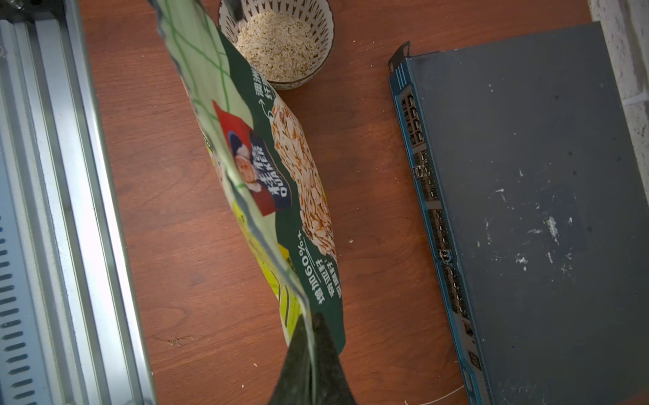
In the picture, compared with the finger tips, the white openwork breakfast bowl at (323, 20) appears higher.
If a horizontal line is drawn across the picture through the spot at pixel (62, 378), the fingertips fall above it.
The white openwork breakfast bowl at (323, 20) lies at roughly 24.2 cm from the camera.
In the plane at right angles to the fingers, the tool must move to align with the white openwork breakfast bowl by 0.9 cm right and 13.9 cm up.
